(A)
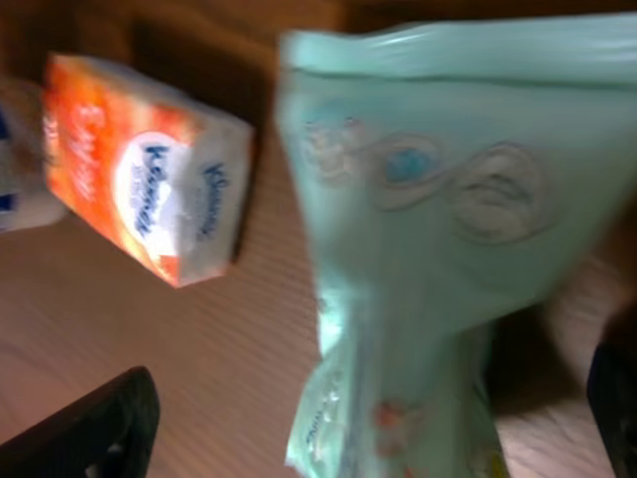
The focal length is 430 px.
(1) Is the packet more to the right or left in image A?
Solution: left
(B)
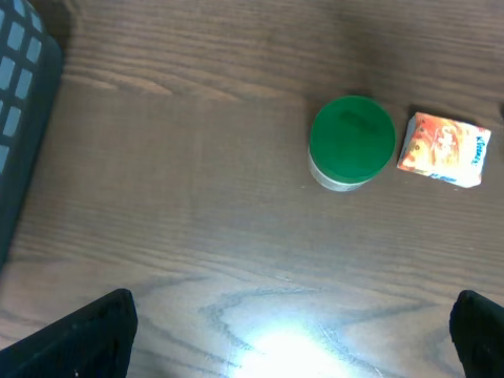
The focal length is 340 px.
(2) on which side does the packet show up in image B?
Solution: right
